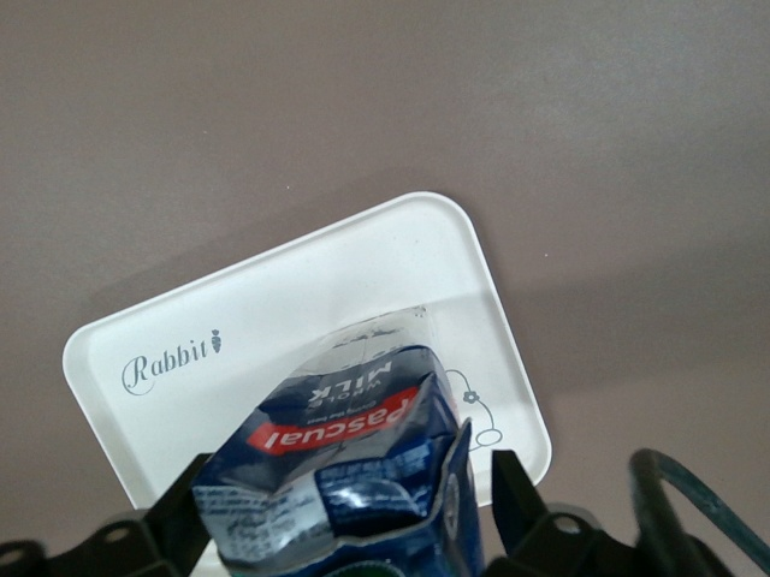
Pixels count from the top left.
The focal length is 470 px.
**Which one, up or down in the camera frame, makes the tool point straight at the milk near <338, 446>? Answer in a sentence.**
To point straight at the milk near <338, 446>, the robot's hand shifts in its camera picture up.

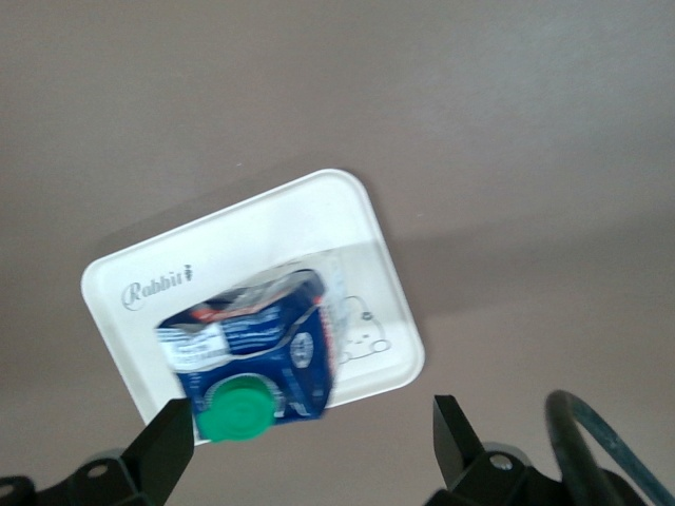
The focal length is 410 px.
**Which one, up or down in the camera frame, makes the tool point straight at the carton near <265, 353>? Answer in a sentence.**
To point straight at the carton near <265, 353>, the robot's hand shifts in its camera picture up.

